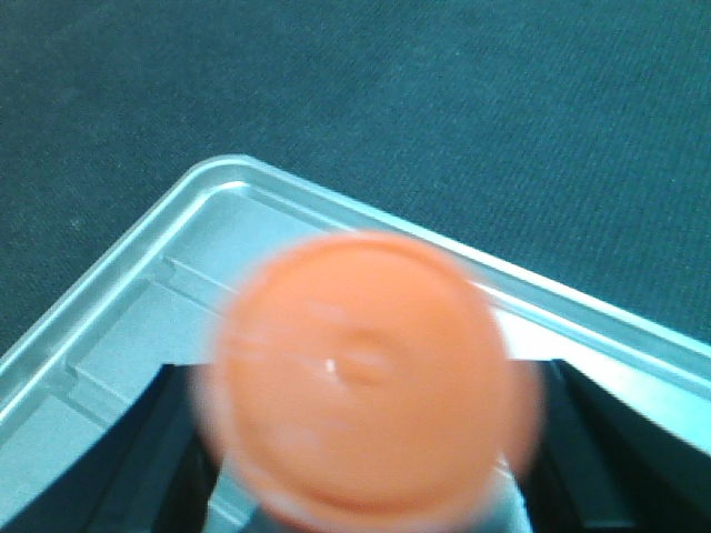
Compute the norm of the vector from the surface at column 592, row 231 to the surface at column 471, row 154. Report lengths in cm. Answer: 5.3
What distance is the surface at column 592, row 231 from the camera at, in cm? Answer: 18.8
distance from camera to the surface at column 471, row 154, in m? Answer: 0.212
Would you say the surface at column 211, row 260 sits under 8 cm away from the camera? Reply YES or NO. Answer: NO
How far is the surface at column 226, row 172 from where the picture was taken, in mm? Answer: 201
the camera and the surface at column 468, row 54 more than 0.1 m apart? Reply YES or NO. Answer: YES
